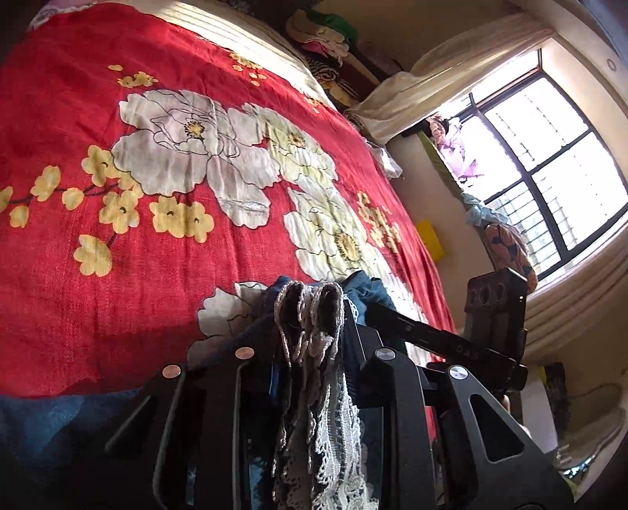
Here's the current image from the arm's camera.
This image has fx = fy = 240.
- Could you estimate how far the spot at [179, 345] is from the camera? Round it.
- 10 cm
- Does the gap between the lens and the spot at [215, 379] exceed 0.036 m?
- Yes
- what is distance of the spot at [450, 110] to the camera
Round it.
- 179 cm
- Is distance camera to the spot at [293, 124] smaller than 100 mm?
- No
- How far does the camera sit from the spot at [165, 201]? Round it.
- 13 cm
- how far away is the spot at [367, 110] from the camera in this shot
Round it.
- 145 cm
